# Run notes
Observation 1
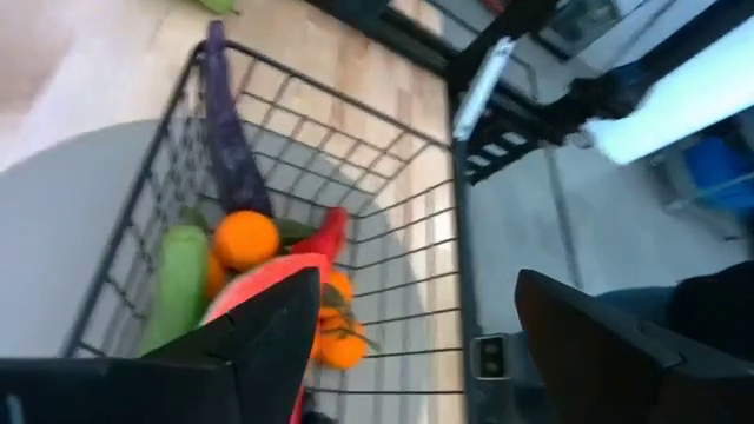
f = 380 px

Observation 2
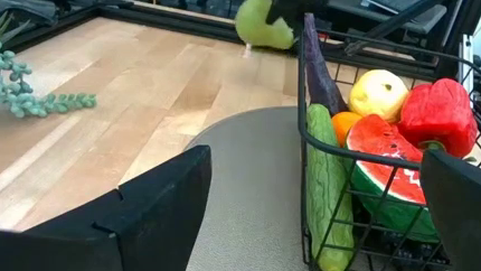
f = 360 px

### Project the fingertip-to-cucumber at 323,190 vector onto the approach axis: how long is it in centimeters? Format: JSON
{"answer_cm": 16.5}

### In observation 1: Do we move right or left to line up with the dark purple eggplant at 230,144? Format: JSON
{"answer": "left"}

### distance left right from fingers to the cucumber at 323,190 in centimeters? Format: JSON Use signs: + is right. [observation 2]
{"right_cm": 2.2}

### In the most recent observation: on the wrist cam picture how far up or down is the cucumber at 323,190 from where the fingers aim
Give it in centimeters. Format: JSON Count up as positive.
{"up_cm": -11.9}

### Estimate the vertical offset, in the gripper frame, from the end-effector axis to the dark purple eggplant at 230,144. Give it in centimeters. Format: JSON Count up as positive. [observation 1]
{"up_cm": 0.9}

